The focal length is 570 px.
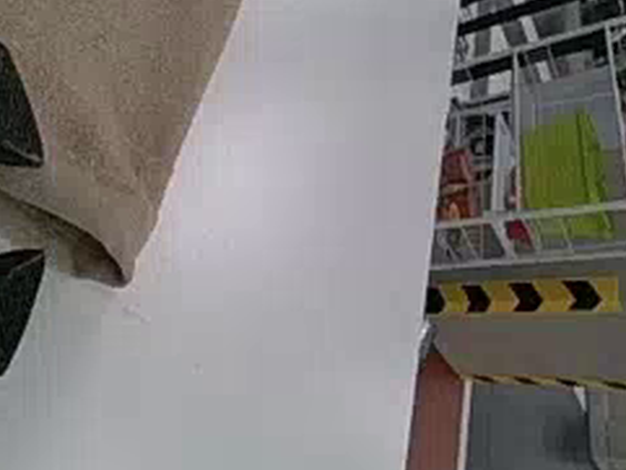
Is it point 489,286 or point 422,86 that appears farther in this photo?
point 489,286

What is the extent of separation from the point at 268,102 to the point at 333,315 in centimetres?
16.2

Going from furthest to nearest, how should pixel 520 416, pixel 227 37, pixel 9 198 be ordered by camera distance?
pixel 520 416, pixel 227 37, pixel 9 198

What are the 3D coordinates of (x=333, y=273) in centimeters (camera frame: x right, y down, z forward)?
(1.4, 2.9, 43.1)

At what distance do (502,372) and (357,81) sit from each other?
2.632 metres

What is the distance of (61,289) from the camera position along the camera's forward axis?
232 millimetres

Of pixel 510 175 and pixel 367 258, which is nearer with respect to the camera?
pixel 367 258

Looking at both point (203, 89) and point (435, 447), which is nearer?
point (203, 89)

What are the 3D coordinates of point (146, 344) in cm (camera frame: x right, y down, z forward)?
(-8.1, 5.3, 26.8)

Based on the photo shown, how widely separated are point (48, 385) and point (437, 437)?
9.062 feet

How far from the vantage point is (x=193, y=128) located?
1.036ft

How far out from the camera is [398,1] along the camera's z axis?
0.624m

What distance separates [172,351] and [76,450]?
0.221 feet

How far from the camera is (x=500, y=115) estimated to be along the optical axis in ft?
7.870

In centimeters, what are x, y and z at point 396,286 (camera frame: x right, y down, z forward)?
(7.2, 4.6, 52.3)

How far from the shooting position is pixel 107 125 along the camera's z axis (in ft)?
0.793

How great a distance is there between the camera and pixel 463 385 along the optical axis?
123.61 inches

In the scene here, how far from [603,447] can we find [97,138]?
7042 millimetres

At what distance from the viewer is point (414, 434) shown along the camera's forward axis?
8.305 ft

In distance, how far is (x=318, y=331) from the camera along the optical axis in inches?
15.85

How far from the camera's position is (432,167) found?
2.113ft

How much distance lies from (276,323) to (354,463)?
135mm

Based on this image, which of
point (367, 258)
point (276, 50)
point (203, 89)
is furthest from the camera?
point (367, 258)
